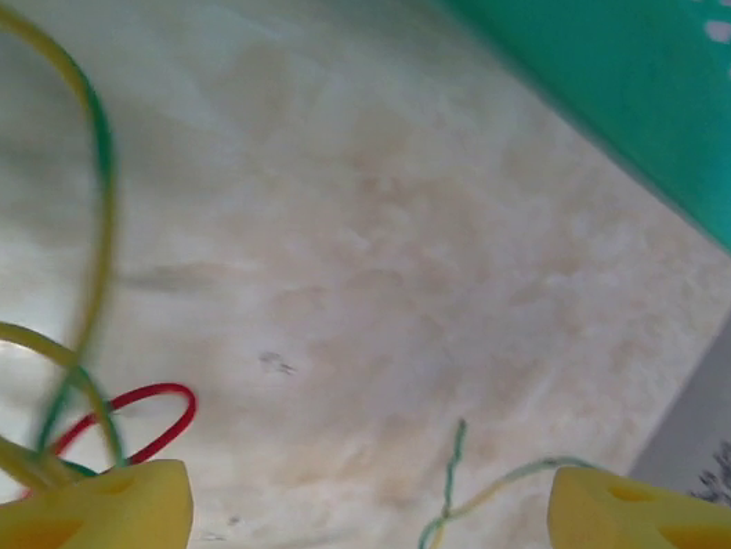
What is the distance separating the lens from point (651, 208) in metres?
0.300

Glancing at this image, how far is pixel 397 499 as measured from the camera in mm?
271

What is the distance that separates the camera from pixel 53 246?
12.9 centimetres

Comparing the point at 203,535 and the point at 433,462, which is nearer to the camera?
the point at 203,535

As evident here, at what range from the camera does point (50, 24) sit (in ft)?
0.366

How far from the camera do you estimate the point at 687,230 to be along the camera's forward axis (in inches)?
13.40

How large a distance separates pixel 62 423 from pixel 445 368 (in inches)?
6.12

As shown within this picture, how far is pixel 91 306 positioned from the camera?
0.460 ft

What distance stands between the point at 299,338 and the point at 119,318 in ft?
0.199

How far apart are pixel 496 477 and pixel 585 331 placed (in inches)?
4.13

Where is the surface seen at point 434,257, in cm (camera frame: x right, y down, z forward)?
(2.7, -0.6, 21.0)

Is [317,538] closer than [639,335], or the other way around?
[317,538]

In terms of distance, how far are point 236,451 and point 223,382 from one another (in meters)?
0.033

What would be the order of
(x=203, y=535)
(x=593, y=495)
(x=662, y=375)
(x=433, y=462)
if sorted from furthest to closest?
(x=662, y=375) → (x=433, y=462) → (x=203, y=535) → (x=593, y=495)

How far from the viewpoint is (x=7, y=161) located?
4.59 inches

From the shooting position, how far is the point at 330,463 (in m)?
0.227

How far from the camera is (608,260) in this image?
0.296 meters

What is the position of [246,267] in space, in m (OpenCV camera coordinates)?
(-0.035, -0.002, 0.163)

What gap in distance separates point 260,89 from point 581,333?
9.55 inches

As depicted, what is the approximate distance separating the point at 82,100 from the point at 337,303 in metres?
0.101

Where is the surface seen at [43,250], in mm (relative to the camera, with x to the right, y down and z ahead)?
(-76, -6, 128)

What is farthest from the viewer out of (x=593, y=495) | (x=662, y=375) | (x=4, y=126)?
(x=662, y=375)
